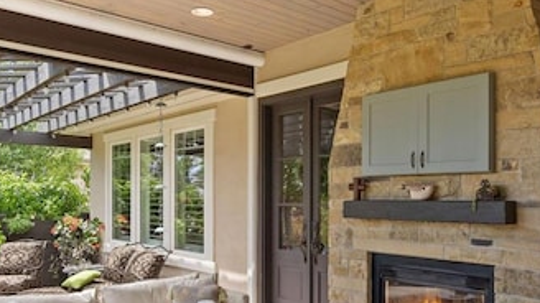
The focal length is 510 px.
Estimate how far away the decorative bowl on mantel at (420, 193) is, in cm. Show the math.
Edge pixels: (404, 190), (435, 189)
Actual size ≈ 22.8 cm
Apparent size = √((435 - 404)² + (190 - 189)²) = 31 px
Depth = focal length · actual size / apparent size = 510 · 22.8 / 31 = 375.1 cm
